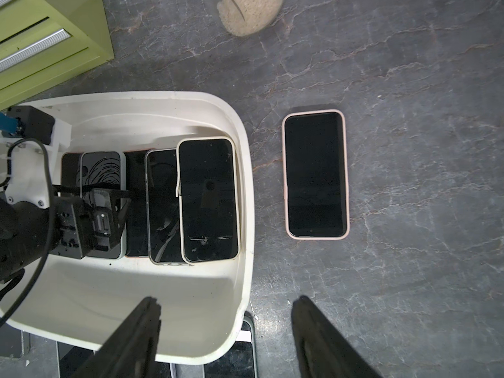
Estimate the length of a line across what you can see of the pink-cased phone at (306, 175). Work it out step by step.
Physical span ≈ 7.7 cm
Opposite edges: (283, 176), (346, 174)
Apparent span = √((346 − 283)² + (176 − 174)²) = 63 px
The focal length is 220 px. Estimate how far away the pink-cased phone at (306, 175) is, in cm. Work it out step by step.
Depth = focal length × physical span / apparent span = 220 × 7.7 / 63 = 26.9 cm
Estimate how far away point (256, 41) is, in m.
0.303
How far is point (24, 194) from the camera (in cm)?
22.8
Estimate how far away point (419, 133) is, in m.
0.261
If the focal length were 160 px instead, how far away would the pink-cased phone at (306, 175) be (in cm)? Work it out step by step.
Depth = focal length × physical span / apparent span = 160 × 7.7 / 63 = 19.6 cm
